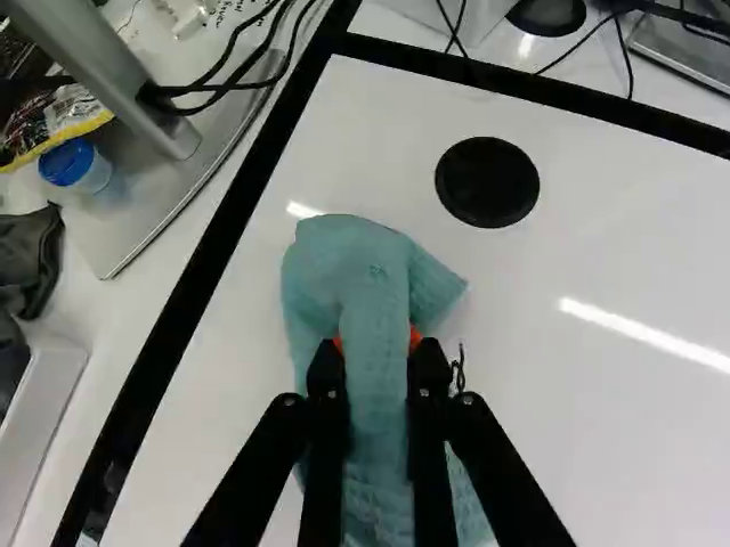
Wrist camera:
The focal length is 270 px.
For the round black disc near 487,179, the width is 89 mm.
